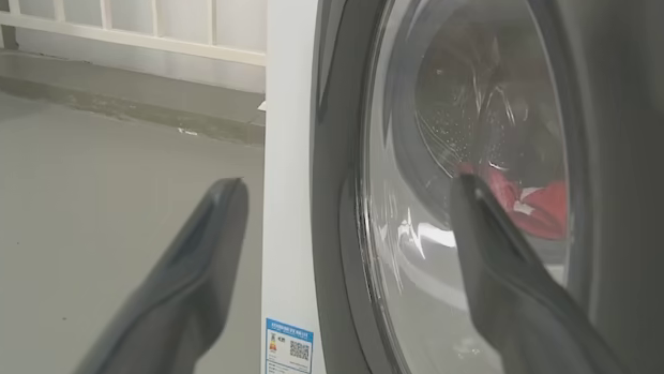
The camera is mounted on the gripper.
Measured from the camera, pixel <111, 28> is 1567 millimetres away.
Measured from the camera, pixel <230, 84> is 1661 millimetres away.
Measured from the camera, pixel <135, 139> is 1557 millimetres away.
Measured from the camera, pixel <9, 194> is 1243 millimetres away.
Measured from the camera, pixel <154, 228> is 1148 millimetres away.
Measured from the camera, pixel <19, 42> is 1790 millimetres away.
